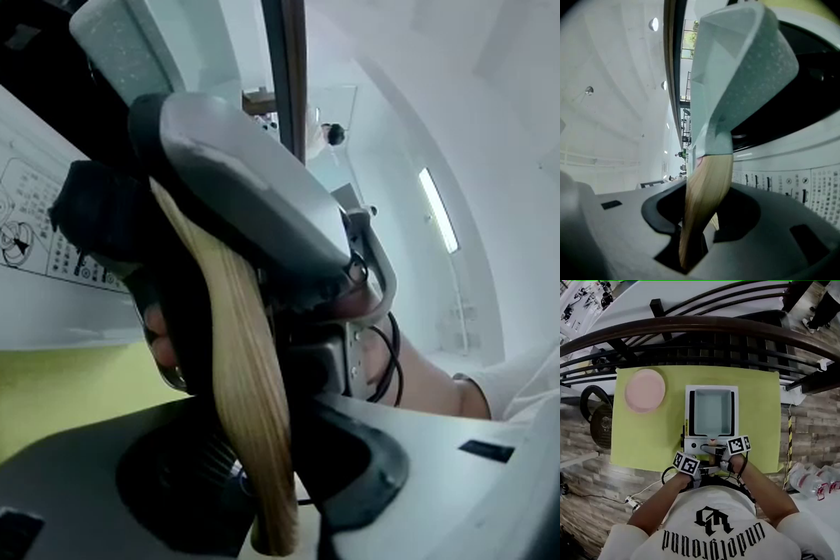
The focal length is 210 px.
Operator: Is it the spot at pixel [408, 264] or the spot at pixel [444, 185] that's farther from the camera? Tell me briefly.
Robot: Looks like the spot at pixel [408, 264].
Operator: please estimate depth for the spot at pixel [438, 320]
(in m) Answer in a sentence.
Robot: Its depth is about 2.94 m.
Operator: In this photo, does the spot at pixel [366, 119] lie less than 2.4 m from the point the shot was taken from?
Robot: No.
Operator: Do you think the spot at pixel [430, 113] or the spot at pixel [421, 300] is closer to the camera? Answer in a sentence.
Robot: The closer one is the spot at pixel [430, 113].
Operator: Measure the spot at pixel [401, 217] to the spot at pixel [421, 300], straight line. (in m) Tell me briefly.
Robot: Roughly 1.40 m in a straight line.
